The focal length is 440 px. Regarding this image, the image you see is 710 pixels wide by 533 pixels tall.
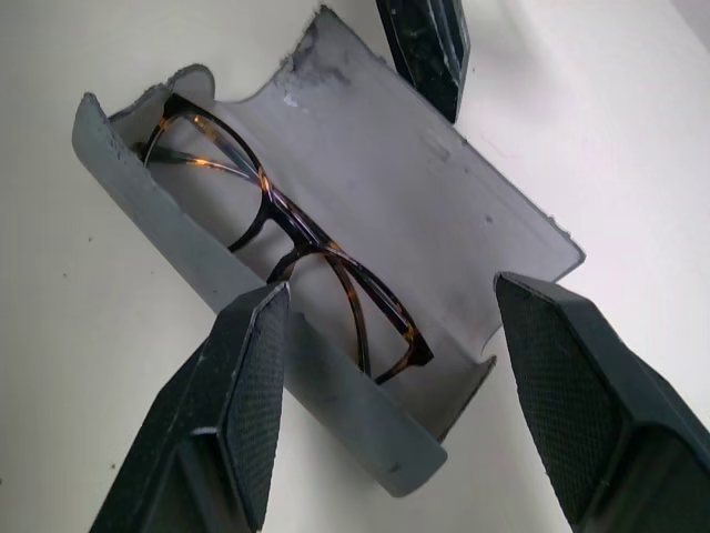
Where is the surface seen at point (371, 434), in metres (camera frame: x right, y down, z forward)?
(0.006, 0.045, 0.116)

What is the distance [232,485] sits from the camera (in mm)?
62

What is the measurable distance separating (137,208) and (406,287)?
102 mm

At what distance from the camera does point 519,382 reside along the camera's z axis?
9.2cm

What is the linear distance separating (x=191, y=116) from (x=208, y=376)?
0.133 metres

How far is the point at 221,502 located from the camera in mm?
62

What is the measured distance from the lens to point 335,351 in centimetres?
11.6

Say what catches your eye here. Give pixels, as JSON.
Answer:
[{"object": "glasses", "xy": [300, 239]}]

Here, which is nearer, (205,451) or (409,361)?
(205,451)

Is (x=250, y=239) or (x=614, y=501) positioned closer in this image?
(x=614, y=501)

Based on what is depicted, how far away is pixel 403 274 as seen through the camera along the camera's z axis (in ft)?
0.591

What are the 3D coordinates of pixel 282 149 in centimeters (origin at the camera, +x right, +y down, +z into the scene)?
(-2.9, -5.0, 18.7)

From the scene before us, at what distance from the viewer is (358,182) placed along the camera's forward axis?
0.628 ft

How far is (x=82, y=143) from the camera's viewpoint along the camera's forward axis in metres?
0.128

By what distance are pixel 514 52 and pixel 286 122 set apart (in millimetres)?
188

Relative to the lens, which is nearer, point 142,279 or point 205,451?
point 205,451

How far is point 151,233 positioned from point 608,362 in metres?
0.123

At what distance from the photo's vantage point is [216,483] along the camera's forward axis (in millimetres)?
61
